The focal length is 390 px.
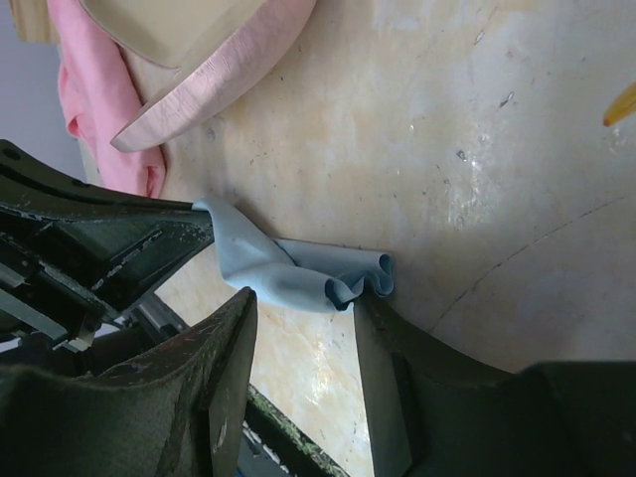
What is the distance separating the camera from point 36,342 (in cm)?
40.3

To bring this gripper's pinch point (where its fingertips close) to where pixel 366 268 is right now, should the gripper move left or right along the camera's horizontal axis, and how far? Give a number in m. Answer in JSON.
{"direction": "right", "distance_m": 0.021}

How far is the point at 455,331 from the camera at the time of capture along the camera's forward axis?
12.2 centimetres

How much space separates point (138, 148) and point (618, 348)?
0.645 feet

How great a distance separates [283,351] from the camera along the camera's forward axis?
21.7cm

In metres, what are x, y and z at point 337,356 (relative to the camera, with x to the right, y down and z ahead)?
(0.009, 0.052, 0.177)

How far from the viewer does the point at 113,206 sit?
20.3 cm

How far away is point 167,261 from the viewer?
22.3 cm

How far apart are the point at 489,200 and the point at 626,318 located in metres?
0.040

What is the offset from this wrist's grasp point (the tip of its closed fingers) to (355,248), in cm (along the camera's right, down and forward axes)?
(1.8, -1.7, 0.1)

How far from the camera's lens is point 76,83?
41.2cm

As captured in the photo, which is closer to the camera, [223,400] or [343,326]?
[223,400]

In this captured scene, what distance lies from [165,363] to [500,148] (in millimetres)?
93

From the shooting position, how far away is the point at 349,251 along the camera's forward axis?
15.1 centimetres

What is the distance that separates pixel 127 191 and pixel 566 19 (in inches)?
12.70

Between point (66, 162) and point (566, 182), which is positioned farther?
point (66, 162)

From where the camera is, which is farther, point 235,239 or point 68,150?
point 68,150

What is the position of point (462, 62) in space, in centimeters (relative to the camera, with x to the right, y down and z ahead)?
(3.8, -4.7, 10.1)

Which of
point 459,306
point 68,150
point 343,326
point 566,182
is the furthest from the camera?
point 68,150

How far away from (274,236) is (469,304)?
10.7 cm

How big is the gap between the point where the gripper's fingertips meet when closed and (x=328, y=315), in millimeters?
30

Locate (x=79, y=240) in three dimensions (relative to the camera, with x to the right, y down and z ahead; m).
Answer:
(-0.123, 0.000, 0.200)

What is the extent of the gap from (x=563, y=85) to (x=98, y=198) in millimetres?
209

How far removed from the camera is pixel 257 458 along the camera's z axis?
0.278m

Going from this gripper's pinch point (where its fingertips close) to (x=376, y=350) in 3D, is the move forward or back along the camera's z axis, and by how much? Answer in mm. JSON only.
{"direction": "back", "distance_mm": 47}

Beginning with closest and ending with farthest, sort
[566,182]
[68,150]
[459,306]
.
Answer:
[566,182] → [459,306] → [68,150]

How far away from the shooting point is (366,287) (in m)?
0.140
